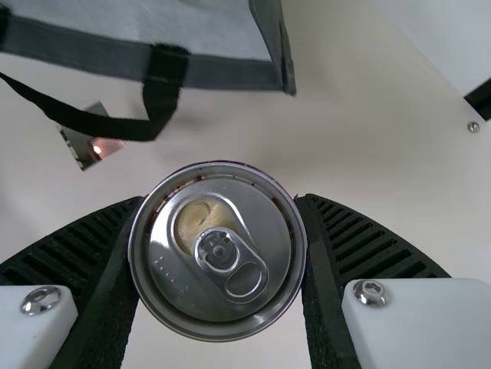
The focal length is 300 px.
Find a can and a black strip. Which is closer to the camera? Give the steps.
Can: at (217, 246), depth ≈ 9.0 cm
Black strip: at (479, 98), depth ≈ 35.5 cm
Compare the depths: 9.0 < 35.5
Closer: can
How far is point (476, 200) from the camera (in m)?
0.345
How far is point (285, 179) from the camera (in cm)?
34.9
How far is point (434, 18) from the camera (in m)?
0.347
